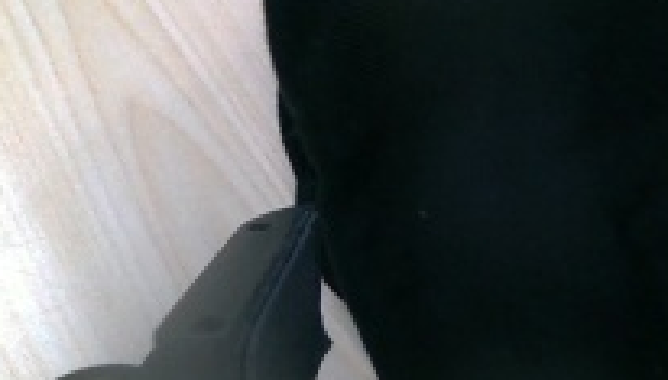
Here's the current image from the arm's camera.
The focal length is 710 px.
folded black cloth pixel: 491,147
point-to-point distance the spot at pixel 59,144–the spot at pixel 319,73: 6.6 cm.
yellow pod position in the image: Not in the image.
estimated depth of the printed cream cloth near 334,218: Not in view.
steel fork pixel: No steel fork in this image.
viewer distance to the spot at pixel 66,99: 18.3 cm.
